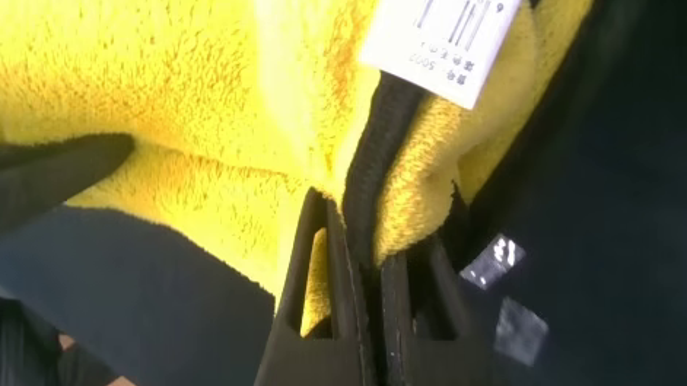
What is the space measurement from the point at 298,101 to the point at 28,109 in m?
0.072

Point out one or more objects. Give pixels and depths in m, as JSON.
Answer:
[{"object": "white tag", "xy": [444, 21], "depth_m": 0.081}]

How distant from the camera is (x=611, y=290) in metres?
0.193

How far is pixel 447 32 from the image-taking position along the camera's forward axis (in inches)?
3.18

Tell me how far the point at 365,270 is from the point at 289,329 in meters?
0.022

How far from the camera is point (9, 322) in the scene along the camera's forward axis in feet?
3.301

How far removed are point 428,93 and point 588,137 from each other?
13.3cm

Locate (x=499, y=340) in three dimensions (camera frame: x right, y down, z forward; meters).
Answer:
(0.072, 0.068, 0.220)

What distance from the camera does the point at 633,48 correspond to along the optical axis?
0.584 ft

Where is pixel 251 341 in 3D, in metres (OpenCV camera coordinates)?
(-0.060, 0.097, 0.302)

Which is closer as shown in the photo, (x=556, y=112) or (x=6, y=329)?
(x=556, y=112)

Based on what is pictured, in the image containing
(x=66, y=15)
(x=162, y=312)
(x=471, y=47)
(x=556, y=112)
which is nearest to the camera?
(x=471, y=47)

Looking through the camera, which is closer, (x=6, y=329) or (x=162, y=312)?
(x=162, y=312)

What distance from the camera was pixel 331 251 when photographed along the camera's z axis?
9.1cm

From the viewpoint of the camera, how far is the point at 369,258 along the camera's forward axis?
9.0 cm

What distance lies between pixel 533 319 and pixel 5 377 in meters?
1.173

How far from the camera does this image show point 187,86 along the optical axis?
112 mm

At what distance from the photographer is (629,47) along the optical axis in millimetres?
178
